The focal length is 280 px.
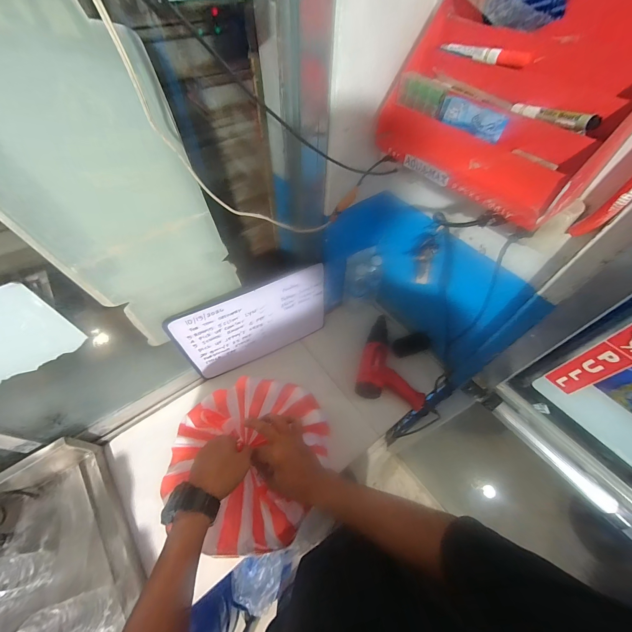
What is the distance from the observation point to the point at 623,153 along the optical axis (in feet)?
1.190

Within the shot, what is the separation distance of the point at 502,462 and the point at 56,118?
181.5 centimetres

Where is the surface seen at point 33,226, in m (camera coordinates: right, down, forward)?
(-0.356, -0.113, 0.354)

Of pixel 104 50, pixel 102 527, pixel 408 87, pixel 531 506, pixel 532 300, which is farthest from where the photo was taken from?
pixel 531 506

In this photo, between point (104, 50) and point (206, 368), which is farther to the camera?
point (206, 368)

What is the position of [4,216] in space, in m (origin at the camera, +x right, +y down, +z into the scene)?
(-0.368, -0.118, 0.331)

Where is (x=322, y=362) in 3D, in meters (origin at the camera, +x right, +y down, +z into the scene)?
(0.019, 0.142, 0.857)

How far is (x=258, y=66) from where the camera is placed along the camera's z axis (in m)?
0.585

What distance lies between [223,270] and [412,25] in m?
0.521

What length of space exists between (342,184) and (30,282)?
3.458 ft

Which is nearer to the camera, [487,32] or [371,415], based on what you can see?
[487,32]

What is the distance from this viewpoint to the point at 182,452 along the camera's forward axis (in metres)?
0.532

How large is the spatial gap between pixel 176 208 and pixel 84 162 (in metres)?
0.120

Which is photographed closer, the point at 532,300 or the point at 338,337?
the point at 532,300

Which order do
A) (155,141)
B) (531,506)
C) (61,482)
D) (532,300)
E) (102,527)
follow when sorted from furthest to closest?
(531,506), (61,482), (102,527), (532,300), (155,141)

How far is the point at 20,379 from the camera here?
0.512 meters

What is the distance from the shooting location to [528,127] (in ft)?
1.180

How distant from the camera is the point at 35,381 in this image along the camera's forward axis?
1.754 ft

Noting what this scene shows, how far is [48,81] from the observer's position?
283 millimetres

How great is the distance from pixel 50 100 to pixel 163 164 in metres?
0.118

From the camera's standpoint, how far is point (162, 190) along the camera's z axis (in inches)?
16.31

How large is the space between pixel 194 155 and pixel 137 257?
0.342 meters

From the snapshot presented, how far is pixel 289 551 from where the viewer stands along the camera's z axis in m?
0.865
